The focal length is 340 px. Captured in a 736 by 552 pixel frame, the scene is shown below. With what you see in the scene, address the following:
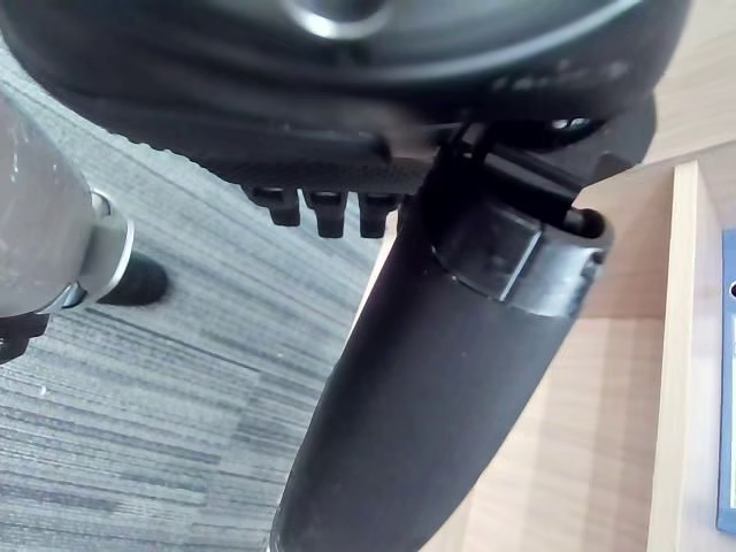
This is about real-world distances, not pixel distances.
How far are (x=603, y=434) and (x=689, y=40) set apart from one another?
541 millimetres

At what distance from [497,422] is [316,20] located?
5.9 centimetres

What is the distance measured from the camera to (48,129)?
40.2 cm

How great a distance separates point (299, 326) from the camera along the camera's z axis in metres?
0.568

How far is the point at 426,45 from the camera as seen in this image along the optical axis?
37mm

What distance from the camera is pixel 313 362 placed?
578 millimetres

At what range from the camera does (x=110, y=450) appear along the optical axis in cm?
41.4

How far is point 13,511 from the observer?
359 millimetres

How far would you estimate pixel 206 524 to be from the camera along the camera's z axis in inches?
18.42

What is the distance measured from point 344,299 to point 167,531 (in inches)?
15.91

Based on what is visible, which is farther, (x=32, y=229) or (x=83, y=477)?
(x=83, y=477)

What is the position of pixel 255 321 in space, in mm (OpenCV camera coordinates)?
(-194, 42, 526)

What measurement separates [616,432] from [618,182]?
41.3 centimetres

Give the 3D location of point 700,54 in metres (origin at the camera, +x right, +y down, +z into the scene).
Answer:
(0.242, -0.182, 0.256)

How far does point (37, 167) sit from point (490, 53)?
8.03 inches

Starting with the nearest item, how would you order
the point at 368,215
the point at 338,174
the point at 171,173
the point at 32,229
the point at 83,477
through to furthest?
the point at 338,174, the point at 368,215, the point at 32,229, the point at 83,477, the point at 171,173

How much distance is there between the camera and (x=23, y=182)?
0.144 meters

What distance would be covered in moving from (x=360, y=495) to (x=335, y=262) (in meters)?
0.574

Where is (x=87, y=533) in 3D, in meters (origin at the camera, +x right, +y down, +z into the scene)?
(-0.344, 0.279, 0.396)

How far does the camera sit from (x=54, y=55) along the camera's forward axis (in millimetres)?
38

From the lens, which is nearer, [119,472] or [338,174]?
[338,174]

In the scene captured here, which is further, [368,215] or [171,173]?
[171,173]

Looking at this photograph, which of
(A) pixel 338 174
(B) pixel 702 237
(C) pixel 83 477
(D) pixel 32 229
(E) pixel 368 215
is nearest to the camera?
(A) pixel 338 174
